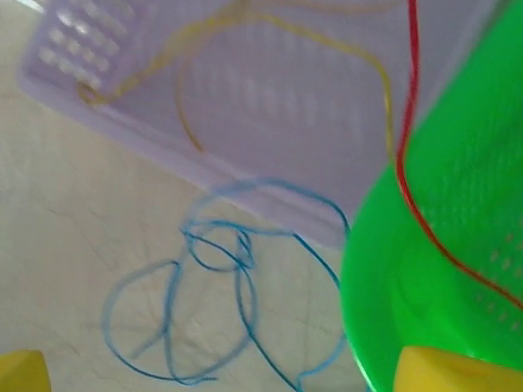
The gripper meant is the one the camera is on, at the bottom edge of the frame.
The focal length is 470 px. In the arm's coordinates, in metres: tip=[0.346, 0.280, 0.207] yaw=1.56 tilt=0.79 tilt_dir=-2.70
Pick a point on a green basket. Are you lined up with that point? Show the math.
Green basket: at (502, 159)
Where the gripper would land if lowered straight down: (358, 330)
Error right in the picture: about 0.078 m
Error up in the picture: about 0.081 m
Picture right, in the arm's axes = (cos(yaw), sin(yaw)) = (cos(1.56), sin(1.56)) = (0.011, 1.000)
Picture up, in the arm's axes = (-sin(yaw), cos(yaw)) = (-1.000, 0.011)
Move = error right * picture right + error up * picture up = 0.078 * (0.011, 1.000) + 0.081 * (-1.000, 0.011) = (-0.080, 0.079) m
New position = tip + move = (0.346, 0.280) + (-0.080, 0.079) = (0.266, 0.359) m
Distance to move = sqrt((-0.080)^2 + 0.079^2) = 0.112 m
Lined up (within 0.02 m)? 0.112 >= 0.02, so no
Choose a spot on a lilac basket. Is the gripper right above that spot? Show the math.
Lilac basket: at (281, 106)
Where the gripper would land if lowered straight down: (358, 330)
Error right in the picture: about -0.039 m
Error up in the picture: about 0.143 m
Picture right, in the arm's axes = (cos(yaw), sin(yaw)) = (cos(1.56), sin(1.56)) = (0.011, 1.000)
Picture up, in the arm's axes = (-sin(yaw), cos(yaw)) = (-1.000, 0.011)
Move = error right * picture right + error up * picture up = -0.039 * (0.011, 1.000) + 0.143 * (-1.000, 0.011) = (-0.143, -0.037) m
New position = tip + move = (0.346, 0.280) + (-0.143, -0.037) = (0.203, 0.243) m
Distance to move = sqrt((-0.143)^2 + (-0.037)^2) = 0.148 m
Lined up (within 0.02 m)? 0.148 >= 0.02, so no
